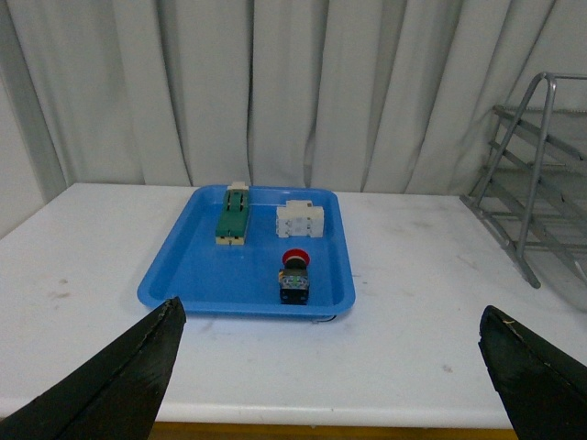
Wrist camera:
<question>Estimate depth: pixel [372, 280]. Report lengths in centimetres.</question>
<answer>51.3 centimetres</answer>
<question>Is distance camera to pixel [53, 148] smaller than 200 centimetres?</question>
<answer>Yes</answer>
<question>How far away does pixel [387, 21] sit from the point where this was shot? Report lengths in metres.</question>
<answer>0.567 metres</answer>
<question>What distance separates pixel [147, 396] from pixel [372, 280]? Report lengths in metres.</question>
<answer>0.457 metres</answer>
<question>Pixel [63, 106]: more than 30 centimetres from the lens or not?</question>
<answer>Yes</answer>
